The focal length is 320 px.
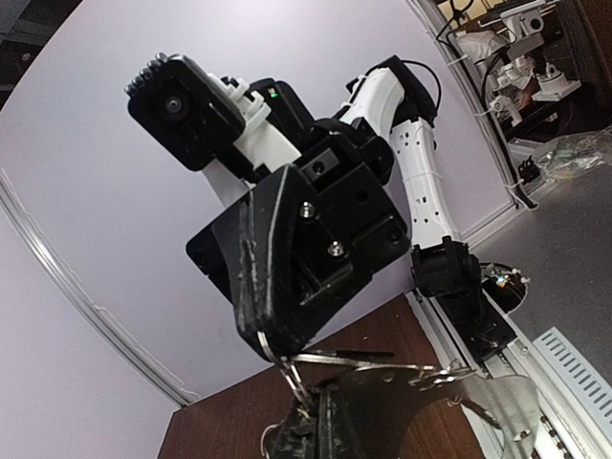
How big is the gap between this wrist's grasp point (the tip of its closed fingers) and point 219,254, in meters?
0.088

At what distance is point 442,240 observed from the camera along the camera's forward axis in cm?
40.5

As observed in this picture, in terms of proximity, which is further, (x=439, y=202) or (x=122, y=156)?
(x=122, y=156)

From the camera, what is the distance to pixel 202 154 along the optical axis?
0.136 metres

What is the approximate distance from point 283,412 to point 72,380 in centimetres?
50.2

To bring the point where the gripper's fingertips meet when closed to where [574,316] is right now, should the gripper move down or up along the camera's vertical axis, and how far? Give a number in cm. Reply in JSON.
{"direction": "down", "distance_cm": 5.3}

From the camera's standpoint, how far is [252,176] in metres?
0.161

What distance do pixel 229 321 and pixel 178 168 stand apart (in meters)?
0.364

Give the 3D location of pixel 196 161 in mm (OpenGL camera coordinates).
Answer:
(-54, 35, -137)

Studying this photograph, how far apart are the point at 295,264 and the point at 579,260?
493mm

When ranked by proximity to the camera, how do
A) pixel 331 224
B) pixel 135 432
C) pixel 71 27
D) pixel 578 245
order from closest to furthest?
pixel 331 224
pixel 578 245
pixel 71 27
pixel 135 432

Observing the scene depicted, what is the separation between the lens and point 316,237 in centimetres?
13.4

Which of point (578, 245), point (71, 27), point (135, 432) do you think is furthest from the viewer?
point (135, 432)

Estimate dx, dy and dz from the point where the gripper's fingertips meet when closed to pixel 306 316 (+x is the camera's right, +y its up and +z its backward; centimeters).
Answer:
(-0.4, 2.8, -0.3)

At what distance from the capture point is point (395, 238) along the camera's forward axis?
0.150 m

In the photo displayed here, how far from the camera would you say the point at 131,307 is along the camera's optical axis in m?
0.705

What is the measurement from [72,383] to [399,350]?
0.714 metres

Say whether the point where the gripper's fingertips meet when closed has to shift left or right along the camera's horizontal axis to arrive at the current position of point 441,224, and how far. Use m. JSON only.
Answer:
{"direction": "right", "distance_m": 0.167}

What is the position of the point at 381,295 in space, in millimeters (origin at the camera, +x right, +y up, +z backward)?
(137, -120, -657)

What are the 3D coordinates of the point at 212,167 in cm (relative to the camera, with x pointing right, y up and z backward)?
(-5.2, 3.5, -15.3)

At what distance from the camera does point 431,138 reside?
443mm

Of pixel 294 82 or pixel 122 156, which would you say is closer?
pixel 294 82

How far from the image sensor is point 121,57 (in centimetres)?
49.5

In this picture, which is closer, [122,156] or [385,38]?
[385,38]

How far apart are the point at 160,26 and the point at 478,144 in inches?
26.70

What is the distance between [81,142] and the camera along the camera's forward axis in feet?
1.814

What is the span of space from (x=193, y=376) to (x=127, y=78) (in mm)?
751
